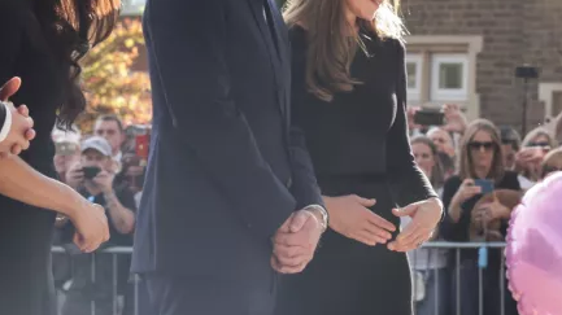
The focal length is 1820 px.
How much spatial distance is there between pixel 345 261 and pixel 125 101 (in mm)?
33367

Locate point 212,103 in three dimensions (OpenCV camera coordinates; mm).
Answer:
(-168, -133, 4454)

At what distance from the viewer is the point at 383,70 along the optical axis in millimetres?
5110

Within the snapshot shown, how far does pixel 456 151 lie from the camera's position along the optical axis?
12.5 m

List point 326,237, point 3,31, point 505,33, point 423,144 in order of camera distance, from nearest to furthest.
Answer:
point 3,31 → point 326,237 → point 423,144 → point 505,33

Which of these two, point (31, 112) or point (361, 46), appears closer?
point (31, 112)

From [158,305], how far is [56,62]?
2.36 feet

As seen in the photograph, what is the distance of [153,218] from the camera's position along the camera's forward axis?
15.0ft

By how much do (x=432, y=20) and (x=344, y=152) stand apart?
1860cm

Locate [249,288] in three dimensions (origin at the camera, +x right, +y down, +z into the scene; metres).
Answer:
(-0.08, 0.33, 4.52)

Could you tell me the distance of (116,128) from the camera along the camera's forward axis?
13.0m

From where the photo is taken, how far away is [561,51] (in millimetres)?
22681

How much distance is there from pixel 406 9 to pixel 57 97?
63.6 ft

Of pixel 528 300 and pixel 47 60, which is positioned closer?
pixel 47 60

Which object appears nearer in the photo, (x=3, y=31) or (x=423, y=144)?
(x=3, y=31)

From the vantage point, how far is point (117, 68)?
125 feet

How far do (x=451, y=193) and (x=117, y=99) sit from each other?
90.4ft

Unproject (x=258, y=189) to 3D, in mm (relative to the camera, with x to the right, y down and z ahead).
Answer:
(-54, 79, 4452)

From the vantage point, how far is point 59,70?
4.28 metres

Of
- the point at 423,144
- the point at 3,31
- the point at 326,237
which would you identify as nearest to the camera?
the point at 3,31

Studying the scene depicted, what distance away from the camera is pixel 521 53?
22.9m

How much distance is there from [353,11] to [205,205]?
33.0 inches

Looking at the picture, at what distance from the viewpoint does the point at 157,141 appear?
4614 mm
